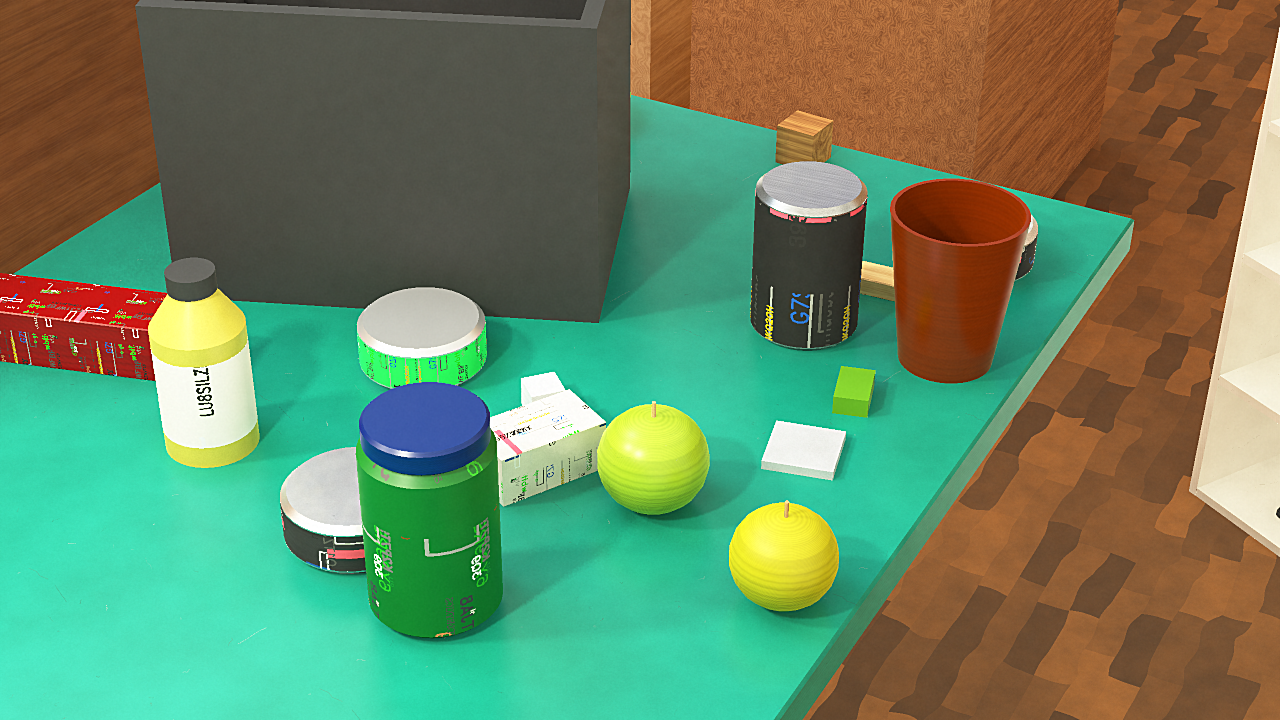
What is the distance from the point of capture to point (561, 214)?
52.58 inches

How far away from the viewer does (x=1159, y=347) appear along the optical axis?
3014 mm

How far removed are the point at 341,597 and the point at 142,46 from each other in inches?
16.10

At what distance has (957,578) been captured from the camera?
255.3cm

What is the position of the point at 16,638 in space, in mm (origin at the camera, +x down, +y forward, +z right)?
(154, 1102, -345)

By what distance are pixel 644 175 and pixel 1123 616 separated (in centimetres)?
120.2

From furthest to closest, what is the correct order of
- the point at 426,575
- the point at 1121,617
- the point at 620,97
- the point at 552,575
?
1. the point at 1121,617
2. the point at 620,97
3. the point at 552,575
4. the point at 426,575

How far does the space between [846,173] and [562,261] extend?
7.90 inches

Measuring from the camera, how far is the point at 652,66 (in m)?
3.464

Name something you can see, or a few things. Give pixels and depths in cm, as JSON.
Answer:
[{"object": "can", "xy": [807, 255], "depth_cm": 130.6}, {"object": "block", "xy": [804, 138], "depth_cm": 155.5}]

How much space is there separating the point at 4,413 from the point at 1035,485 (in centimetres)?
172.8

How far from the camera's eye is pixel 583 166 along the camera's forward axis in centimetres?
131.4

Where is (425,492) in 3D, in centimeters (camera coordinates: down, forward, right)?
(6.9, 104.1, -11.2)

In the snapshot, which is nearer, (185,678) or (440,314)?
(185,678)

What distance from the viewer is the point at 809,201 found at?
4.263 ft

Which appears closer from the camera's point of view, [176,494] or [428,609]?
[428,609]

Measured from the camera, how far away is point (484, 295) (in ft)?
4.518

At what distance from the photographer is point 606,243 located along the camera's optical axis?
1398 millimetres
